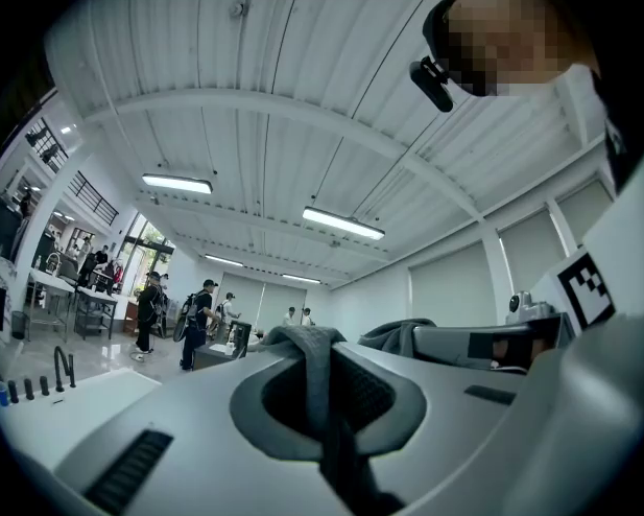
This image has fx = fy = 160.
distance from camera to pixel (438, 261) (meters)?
2.51 m

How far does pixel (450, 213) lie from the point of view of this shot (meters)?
1.96 m

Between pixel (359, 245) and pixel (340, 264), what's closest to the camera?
pixel (359, 245)

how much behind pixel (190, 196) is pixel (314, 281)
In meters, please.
2.38 m

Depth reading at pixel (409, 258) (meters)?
3.09 m

